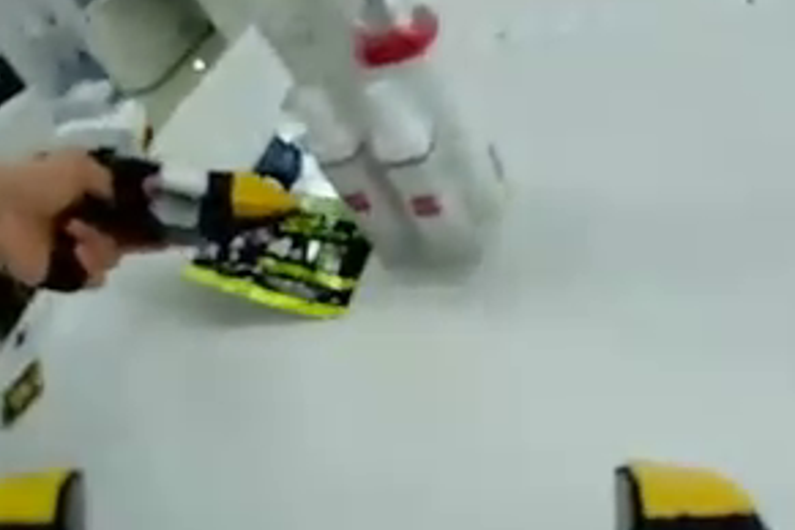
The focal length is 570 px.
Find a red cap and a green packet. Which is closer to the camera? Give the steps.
Red cap: pixel (389, 47), depth ≈ 26.8 cm
Green packet: pixel (299, 266), depth ≈ 36.6 cm
Comparison: 26.8 < 36.6
Closer: red cap
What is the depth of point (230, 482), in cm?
28.6
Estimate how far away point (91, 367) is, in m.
0.427
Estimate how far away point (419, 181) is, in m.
0.279
